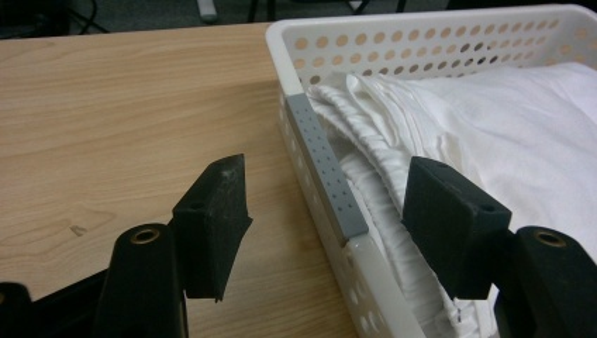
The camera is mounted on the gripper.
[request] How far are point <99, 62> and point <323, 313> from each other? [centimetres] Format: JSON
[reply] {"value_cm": 27}
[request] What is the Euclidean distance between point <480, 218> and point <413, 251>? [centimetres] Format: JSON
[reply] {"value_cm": 10}
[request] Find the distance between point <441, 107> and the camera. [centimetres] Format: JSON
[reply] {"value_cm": 20}
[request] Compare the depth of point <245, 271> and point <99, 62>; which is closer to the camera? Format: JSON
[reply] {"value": "point <245, 271>"}
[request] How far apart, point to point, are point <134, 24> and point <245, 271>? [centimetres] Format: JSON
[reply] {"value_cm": 149}
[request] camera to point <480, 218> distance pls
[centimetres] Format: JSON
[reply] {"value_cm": 7}
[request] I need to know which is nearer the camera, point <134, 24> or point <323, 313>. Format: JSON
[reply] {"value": "point <323, 313>"}
